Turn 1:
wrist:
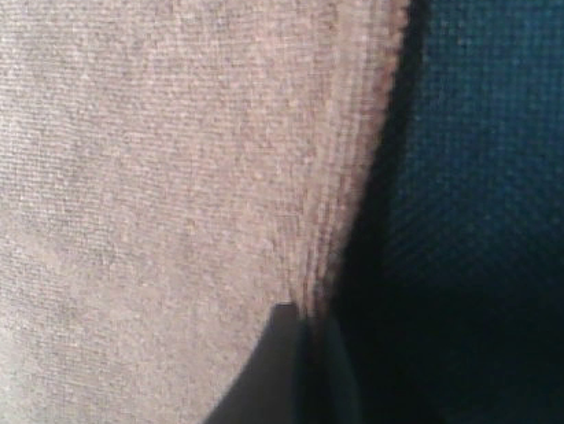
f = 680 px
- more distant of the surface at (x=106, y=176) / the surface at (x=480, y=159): The surface at (x=106, y=176).
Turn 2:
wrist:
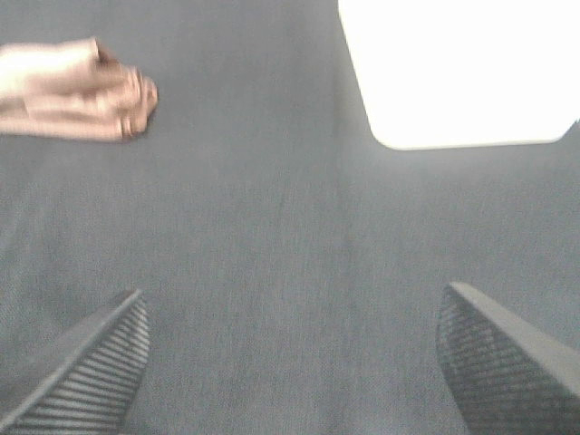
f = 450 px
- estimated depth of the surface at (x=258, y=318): 34.9 cm.
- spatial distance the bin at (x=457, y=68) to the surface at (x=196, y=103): 26.7 cm.
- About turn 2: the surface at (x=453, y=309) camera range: 11.0 cm.
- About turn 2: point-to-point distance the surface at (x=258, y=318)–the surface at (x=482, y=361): 26.6 cm.
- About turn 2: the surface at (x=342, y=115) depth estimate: 48.4 cm.
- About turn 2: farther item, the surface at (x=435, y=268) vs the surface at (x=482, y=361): The surface at (x=435, y=268).
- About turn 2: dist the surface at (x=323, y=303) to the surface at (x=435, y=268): 9.6 cm.
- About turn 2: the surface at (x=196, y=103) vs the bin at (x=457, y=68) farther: The surface at (x=196, y=103).
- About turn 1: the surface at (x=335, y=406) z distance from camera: 9.3 cm.
